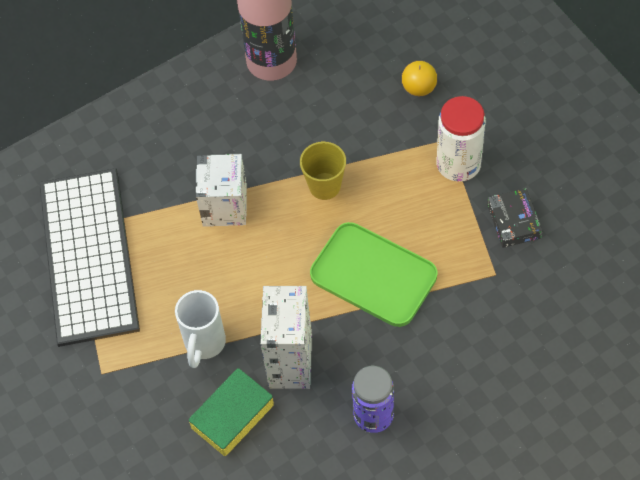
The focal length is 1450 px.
The mug at <196, 316> measures 0.06 m across.
To fit around the box at <514, 218>, the fingers should spread 0.07 m.
The width of the jar at <460, 138> is 0.07 m.
The width across the keyboard at <88, 258> works out to 0.13 m.
The camera sees the jar at <460, 138> at a depth of 2.27 m.
The segment joining the keyboard at <88, 258> and the mug at <196, 316> has a length of 0.21 m.
